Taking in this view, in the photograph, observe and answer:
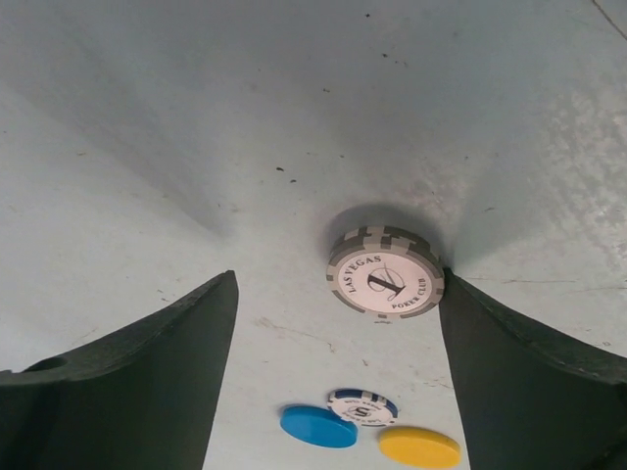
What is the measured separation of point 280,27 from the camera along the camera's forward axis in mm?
100

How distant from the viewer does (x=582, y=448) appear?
2.40 inches

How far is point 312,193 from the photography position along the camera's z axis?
0.440 feet

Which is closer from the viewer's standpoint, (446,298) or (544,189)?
(544,189)

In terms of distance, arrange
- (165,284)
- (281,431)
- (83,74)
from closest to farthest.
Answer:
(83,74), (165,284), (281,431)

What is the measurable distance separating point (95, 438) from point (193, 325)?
0.041 meters

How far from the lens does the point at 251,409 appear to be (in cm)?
28.2

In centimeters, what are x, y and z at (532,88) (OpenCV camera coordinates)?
(5.1, -3.4, 9.4)

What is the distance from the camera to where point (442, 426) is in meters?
0.232

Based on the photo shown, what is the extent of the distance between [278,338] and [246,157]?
0.343 ft

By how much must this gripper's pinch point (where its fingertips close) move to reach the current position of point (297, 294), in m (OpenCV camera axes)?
(-0.015, 0.007, 0.026)

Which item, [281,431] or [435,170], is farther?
[281,431]

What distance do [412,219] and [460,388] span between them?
0.170 ft

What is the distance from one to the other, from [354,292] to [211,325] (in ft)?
0.161

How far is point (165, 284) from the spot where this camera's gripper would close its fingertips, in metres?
0.087

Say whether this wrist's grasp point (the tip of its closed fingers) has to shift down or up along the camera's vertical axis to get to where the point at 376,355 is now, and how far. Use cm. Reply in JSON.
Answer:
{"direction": "down", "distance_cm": 3.9}

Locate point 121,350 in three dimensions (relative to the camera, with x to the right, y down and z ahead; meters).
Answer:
(-0.037, 0.023, 0.085)

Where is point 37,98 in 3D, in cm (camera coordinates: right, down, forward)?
(-8.4, -4.2, 13.4)

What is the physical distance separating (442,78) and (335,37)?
0.027m

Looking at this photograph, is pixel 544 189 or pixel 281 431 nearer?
pixel 544 189

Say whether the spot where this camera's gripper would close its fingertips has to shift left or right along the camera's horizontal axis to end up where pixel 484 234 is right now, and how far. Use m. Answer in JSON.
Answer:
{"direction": "right", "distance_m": 0.045}

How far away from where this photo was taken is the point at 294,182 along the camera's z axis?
0.133m

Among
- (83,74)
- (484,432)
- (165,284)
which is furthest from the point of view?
(165,284)

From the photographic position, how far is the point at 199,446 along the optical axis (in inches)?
4.44

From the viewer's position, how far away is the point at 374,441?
0.270m

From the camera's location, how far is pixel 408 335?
177 millimetres

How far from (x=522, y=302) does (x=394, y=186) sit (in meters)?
0.067
